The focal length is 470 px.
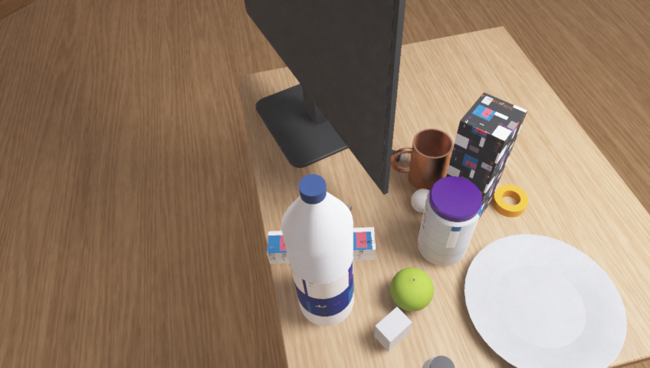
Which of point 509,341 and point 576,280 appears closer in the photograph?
point 509,341

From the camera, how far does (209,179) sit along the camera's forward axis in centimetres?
176.5

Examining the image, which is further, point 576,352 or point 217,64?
point 217,64

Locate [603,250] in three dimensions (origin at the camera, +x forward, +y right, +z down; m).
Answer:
(0.789, 0.467, 0.111)

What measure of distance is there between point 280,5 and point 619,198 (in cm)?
70.3

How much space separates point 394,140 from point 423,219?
26.6cm

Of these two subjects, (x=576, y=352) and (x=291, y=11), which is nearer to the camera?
(x=576, y=352)

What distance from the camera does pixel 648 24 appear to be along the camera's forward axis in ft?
7.14

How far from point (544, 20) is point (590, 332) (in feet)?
6.37

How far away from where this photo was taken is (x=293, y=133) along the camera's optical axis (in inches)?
38.32

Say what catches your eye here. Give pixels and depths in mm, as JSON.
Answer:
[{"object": "jar", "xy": [449, 220], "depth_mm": 678}, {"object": "bottle", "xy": [320, 252], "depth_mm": 550}, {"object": "box", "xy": [485, 143], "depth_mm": 667}]

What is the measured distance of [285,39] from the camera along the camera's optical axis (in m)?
0.90

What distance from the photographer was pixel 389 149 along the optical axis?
67.4 cm

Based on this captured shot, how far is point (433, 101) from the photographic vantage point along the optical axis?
3.354 ft

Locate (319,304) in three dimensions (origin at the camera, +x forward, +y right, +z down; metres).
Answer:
(0.669, -0.008, 0.172)

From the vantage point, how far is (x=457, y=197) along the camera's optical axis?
2.258 ft

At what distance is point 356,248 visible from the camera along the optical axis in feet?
2.53

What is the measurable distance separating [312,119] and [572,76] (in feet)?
4.94
